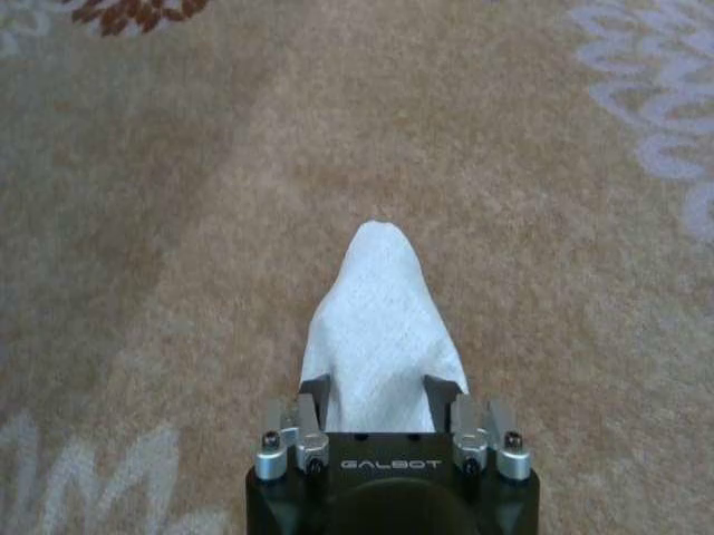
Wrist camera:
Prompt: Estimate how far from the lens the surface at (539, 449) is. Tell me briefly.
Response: Estimated at 21.0 cm.

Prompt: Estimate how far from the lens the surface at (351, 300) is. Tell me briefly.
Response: Estimated at 24.2 cm.

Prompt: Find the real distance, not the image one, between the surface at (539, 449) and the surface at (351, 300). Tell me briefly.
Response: Around 13.1 cm.

